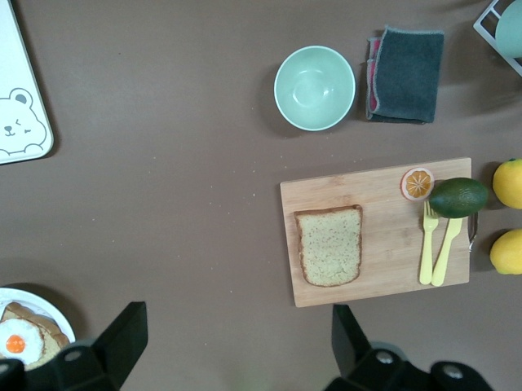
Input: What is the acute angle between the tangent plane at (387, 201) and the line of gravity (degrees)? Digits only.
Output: 89
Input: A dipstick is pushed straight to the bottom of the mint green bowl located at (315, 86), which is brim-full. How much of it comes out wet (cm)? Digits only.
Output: 4.0
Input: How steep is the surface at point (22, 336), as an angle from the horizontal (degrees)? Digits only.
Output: 9
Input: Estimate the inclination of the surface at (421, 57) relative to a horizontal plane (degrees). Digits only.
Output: 4
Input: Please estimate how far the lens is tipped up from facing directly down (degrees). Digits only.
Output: 13
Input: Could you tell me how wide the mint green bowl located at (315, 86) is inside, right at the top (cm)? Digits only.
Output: 10.6
